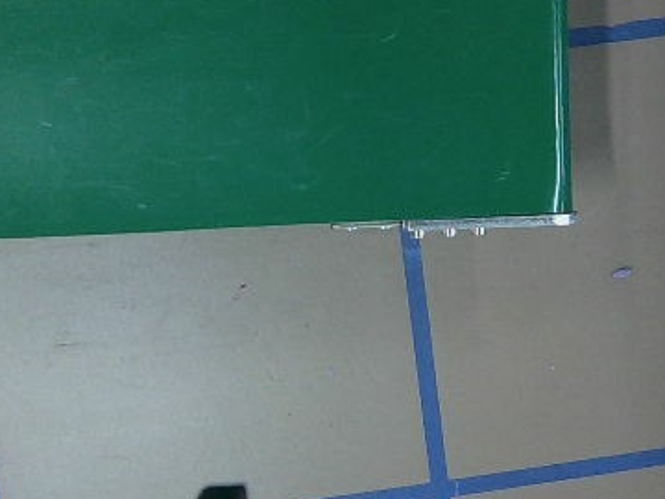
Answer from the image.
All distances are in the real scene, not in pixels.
Say how far the spot at 335,133 is from the spot at 595,496.
Answer:
26.3 centimetres
camera to the spot at 595,496 distance pls
Answer:
48.5 centimetres
Checking: how far is the spot at 109,67 from my camera right now?
Answer:
38.9 centimetres
Compared with the spot at 130,320, is the spot at 381,180 farther from the camera?
Answer:
no
